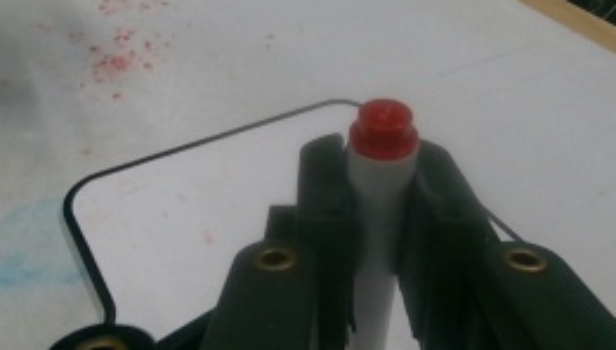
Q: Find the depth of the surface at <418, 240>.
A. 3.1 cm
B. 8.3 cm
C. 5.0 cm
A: B
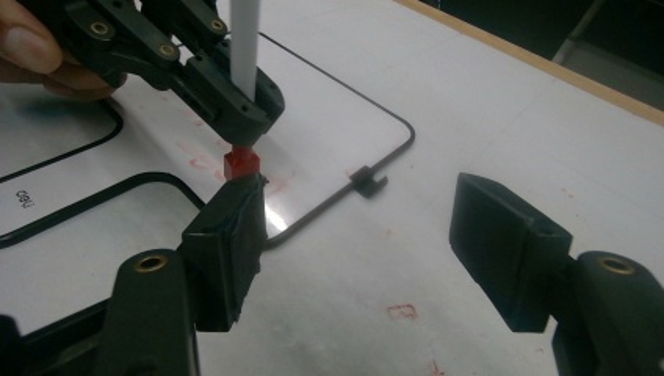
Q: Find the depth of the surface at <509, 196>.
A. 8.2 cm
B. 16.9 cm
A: A
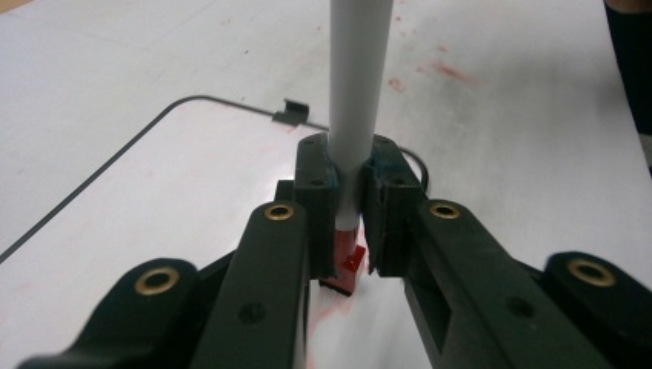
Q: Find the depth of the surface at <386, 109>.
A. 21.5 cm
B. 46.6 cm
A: A
